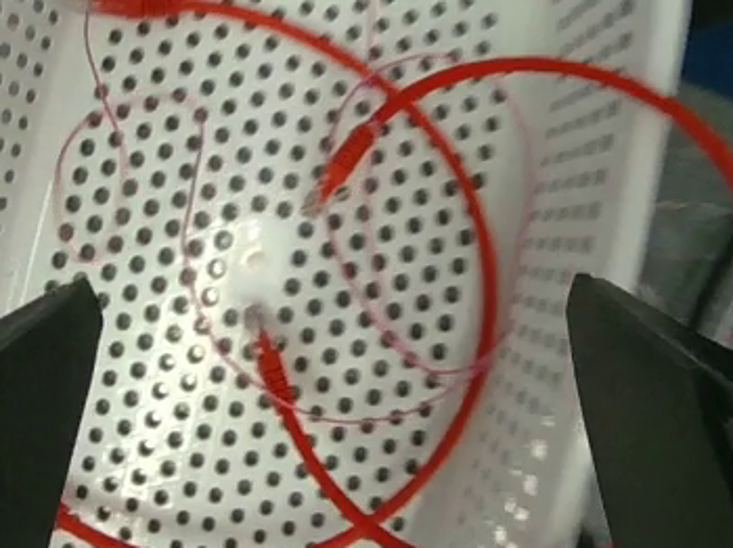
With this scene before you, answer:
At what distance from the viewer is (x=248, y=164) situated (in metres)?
0.332

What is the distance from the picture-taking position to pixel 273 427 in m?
0.337

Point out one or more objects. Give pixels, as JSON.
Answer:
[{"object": "red wire", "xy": [206, 9]}]

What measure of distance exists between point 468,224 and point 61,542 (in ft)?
0.686

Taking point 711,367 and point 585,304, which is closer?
point 711,367

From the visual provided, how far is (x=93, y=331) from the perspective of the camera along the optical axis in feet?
0.492

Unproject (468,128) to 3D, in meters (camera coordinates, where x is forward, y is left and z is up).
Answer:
(0.337, -0.042, 0.061)

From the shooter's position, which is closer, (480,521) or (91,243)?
(480,521)

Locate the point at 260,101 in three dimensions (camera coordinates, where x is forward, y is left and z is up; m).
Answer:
(0.335, 0.044, 0.072)

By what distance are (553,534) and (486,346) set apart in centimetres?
8.8

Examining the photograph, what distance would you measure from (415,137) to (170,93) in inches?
4.03

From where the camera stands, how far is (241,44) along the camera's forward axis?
1.082 ft

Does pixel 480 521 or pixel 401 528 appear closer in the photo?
pixel 480 521

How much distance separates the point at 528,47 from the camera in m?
0.331

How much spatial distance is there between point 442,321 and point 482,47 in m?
0.115

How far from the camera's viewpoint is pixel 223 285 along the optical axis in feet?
1.096

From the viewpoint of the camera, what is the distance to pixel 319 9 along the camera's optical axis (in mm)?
330

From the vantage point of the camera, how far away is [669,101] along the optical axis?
0.809 feet
